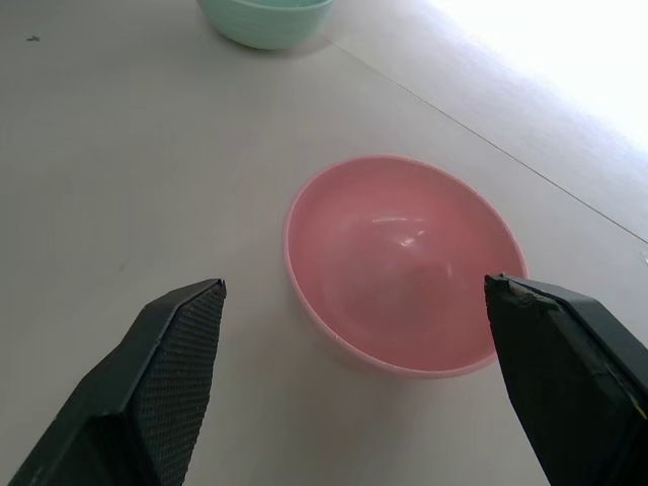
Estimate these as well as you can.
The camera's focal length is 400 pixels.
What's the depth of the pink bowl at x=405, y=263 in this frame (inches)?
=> 10.1 inches
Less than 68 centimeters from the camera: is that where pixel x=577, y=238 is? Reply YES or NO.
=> YES
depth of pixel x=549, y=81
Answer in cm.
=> 44.2 centimeters
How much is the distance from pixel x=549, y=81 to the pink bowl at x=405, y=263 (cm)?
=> 33.7 centimeters
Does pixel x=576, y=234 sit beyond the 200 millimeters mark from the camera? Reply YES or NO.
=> YES
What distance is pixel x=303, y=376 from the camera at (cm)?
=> 20.9 centimeters
